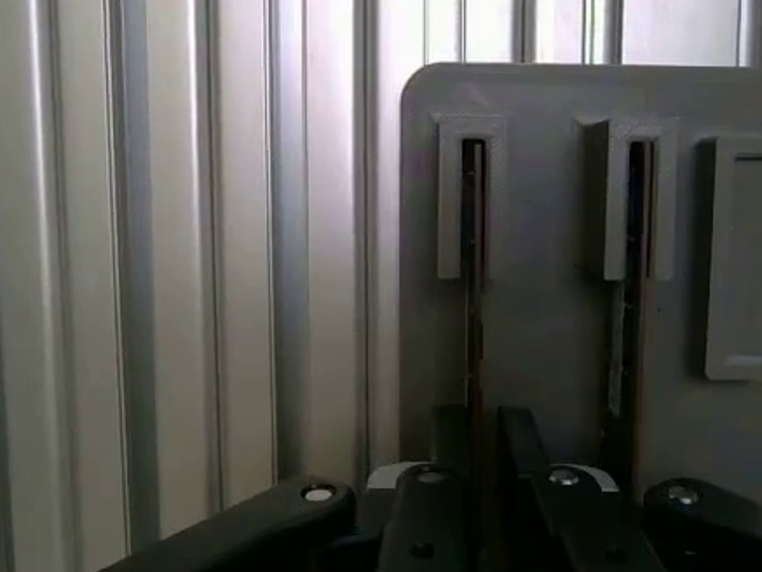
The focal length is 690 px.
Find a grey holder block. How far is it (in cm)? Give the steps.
Position in the image: (745, 163)
Edge pixels: (746, 135), (746, 379)
Apparent size = 379 - 135 = 244 px
Real size ≈ 5.8 cm
Depth = focal length * real size / apparent size = 690 * 5.8 / 244 = 16.4 cm
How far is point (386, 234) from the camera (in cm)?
17.6
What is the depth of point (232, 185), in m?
0.175
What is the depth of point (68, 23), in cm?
17.1
